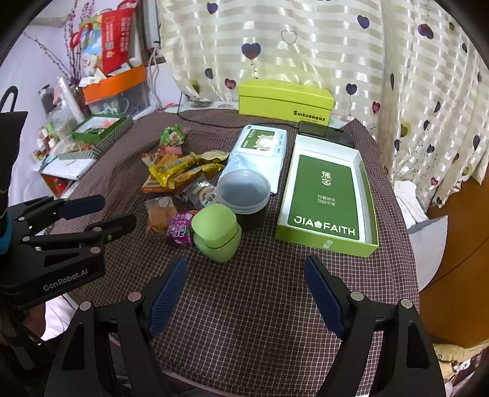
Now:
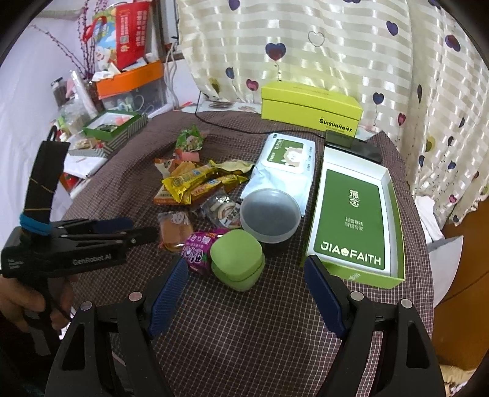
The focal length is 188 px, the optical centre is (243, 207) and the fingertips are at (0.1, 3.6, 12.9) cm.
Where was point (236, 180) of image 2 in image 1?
[215, 168]
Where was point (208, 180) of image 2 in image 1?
[190, 169]
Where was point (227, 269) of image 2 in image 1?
[206, 236]
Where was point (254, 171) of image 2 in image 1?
[230, 157]
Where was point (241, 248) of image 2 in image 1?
[218, 217]
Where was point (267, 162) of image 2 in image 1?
[241, 148]
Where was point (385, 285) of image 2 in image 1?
[361, 254]
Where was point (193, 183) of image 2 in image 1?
[176, 171]
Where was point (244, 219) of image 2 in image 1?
[220, 194]
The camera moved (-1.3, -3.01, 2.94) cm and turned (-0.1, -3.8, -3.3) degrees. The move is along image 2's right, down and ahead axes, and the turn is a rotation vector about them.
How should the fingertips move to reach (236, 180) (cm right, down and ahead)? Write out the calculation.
Match in image 1: (215, 168)
Lens distortion: too large to triangulate
Depth by eye ≈ 31.4 cm
Right of the camera = (x - centre x) * depth / focal length = (236 - 243) * 31.4 / 188 = -1.2 cm
Down from the camera = (y - centre y) * depth / focal length = (180 - 207) * 31.4 / 188 = -4.5 cm
From the fingertips = (right, down, depth) - fingertips = (-1.2, -4.5, 31.4) - (0.1, 3.6, 12.9) = (-1.3, -8.1, 18.5) cm
Between the fingers? no
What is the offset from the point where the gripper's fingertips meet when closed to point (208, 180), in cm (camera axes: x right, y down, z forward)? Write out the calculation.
Match in image 1: (190, 169)
Lens distortion: too large to triangulate
Depth by eye ≈ 29.5 cm
Right of the camera = (x - centre x) * depth / focal length = (208 - 243) * 29.5 / 188 = -5.5 cm
Down from the camera = (y - centre y) * depth / focal length = (180 - 207) * 29.5 / 188 = -4.2 cm
From the fingertips = (right, down, depth) - fingertips = (-5.5, -4.2, 29.5) - (0.1, 3.6, 12.9) = (-5.6, -7.8, 16.6) cm
Between the fingers? no
